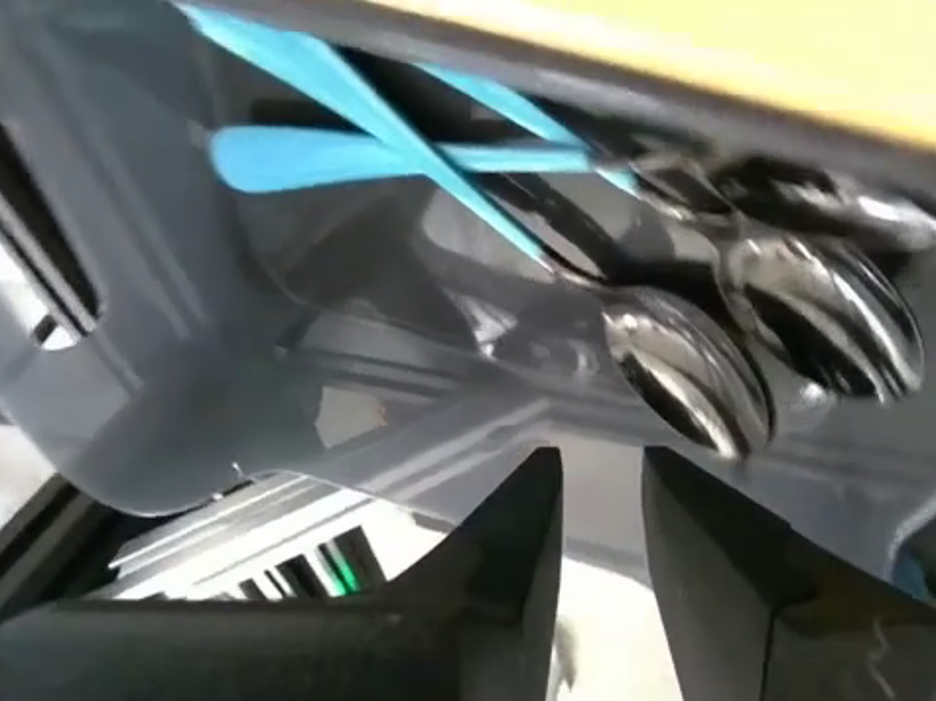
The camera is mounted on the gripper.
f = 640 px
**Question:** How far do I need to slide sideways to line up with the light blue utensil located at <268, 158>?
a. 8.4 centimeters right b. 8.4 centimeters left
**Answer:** b. 8.4 centimeters left

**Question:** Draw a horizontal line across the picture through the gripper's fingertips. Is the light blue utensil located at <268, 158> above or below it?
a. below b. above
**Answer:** b. above

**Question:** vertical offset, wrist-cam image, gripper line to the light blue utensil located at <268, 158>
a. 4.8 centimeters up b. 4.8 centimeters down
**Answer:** a. 4.8 centimeters up

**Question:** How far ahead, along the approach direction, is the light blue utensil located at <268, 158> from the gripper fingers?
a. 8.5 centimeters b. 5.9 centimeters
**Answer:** a. 8.5 centimeters

